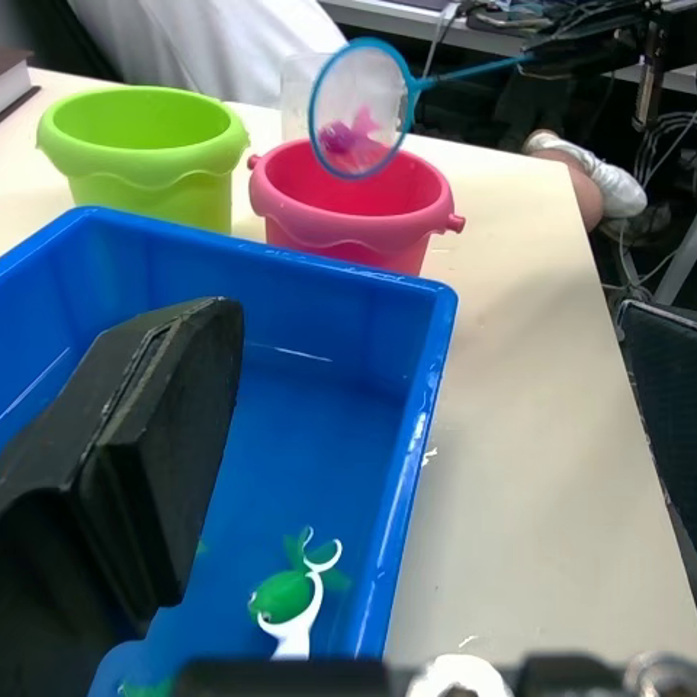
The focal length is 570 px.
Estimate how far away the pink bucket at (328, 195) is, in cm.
29.9
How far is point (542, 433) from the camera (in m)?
0.315
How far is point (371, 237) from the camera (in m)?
0.281
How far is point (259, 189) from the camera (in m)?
0.295
